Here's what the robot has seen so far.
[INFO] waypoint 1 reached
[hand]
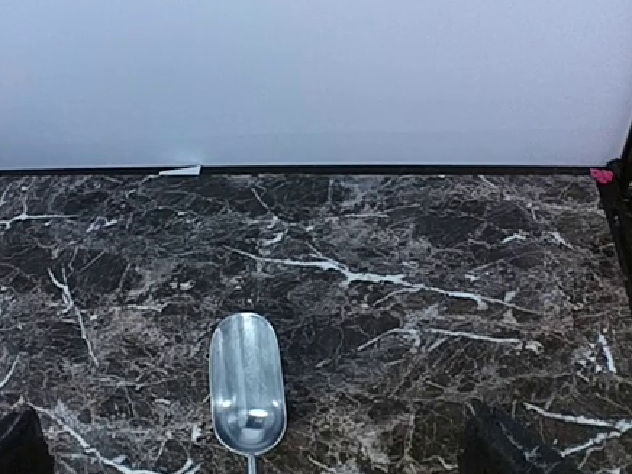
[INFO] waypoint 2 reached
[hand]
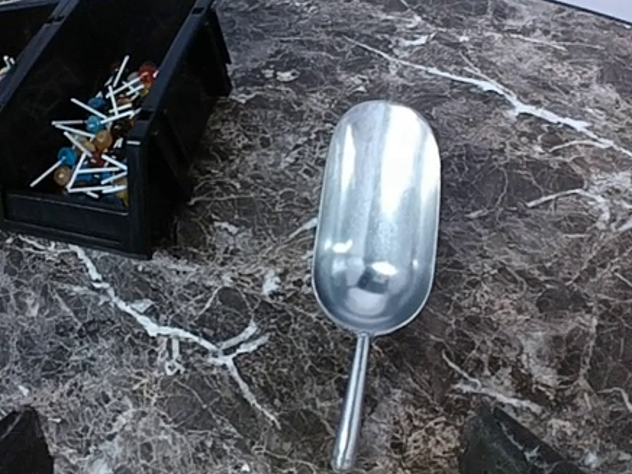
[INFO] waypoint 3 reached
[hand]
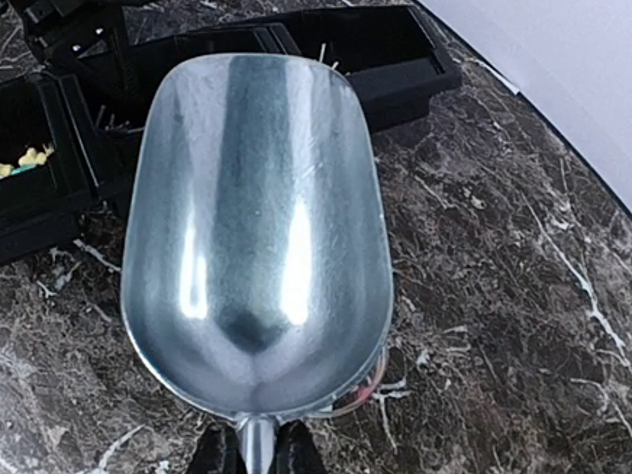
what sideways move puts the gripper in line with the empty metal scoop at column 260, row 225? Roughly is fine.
1 millimetre to the right
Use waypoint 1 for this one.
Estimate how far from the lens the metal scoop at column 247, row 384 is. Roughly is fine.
~371 millimetres
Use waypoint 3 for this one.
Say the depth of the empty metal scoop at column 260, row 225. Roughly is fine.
~115 millimetres
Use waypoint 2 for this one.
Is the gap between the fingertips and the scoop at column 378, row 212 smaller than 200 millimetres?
yes
